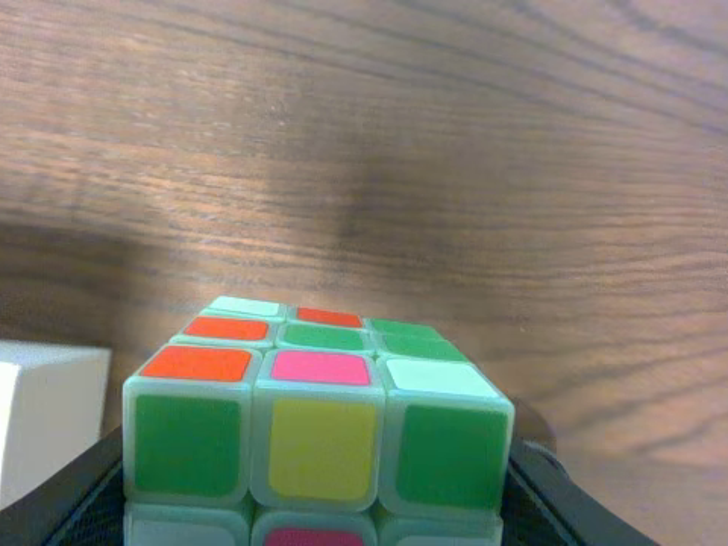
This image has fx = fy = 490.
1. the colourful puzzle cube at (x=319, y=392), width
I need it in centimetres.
2
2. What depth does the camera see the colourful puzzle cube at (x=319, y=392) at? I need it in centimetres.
7
